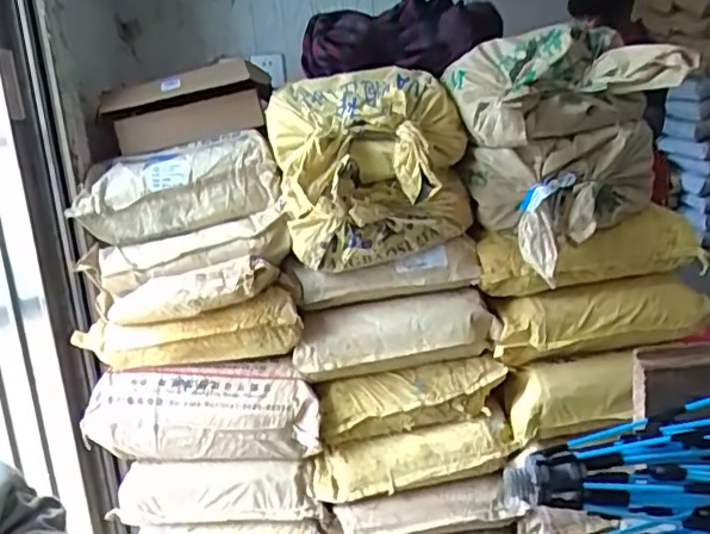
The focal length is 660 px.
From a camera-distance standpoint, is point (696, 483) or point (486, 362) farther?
point (486, 362)

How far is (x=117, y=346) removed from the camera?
1283mm

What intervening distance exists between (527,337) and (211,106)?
794 mm

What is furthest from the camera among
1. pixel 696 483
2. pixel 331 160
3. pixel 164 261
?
pixel 164 261

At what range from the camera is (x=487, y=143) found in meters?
1.206

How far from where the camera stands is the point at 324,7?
1466mm

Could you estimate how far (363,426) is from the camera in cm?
134.4

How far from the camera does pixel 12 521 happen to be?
309 mm

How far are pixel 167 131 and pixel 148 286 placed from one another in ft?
1.090

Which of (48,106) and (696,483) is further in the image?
(48,106)

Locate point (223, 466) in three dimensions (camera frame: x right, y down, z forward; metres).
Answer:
(-0.268, 0.407, 1.355)

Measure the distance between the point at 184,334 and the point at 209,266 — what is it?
141 millimetres

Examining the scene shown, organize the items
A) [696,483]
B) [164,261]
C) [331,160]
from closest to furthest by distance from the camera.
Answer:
[696,483], [331,160], [164,261]

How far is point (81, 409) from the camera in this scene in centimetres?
131.5

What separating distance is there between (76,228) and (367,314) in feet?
1.920

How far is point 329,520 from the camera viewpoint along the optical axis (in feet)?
4.438

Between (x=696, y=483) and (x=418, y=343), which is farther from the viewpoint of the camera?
(x=418, y=343)

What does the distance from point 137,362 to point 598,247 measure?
92.9cm

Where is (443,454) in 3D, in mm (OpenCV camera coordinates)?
(178, 377, 1334)

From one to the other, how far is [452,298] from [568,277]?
0.232 m

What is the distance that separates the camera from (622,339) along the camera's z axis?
1299 millimetres

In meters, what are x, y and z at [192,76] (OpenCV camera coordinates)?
(-0.375, -0.438, 1.532)

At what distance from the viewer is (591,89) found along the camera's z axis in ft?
3.991
